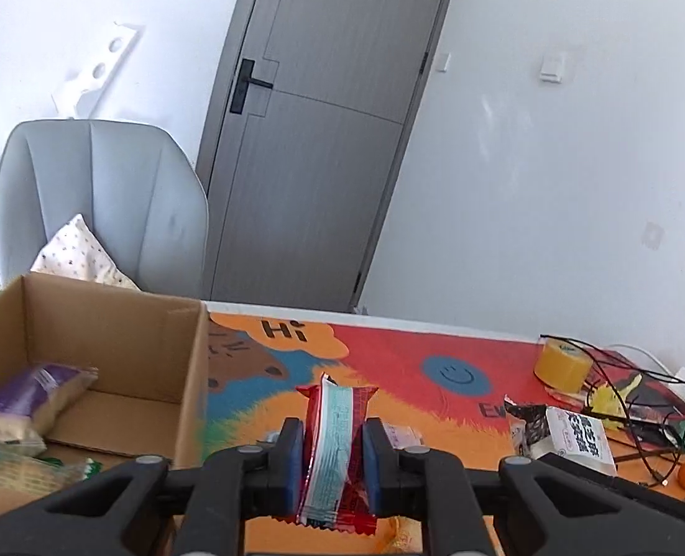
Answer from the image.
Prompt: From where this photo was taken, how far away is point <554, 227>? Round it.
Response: 115 cm

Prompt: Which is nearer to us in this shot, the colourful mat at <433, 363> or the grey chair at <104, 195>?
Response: The colourful mat

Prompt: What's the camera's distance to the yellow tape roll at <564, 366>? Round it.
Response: 58 cm

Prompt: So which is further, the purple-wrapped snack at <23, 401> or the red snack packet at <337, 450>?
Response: The purple-wrapped snack

